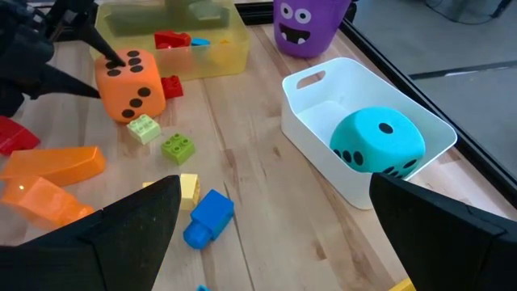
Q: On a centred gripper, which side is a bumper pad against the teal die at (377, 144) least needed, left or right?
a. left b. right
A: a.
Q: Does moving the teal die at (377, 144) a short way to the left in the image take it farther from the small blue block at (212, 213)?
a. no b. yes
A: a.
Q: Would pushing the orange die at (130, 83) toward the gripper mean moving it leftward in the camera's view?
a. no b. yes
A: a.
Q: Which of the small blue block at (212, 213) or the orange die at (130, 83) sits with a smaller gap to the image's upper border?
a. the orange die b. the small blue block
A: a.
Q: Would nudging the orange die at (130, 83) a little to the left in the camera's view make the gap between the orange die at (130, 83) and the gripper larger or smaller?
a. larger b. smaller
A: a.
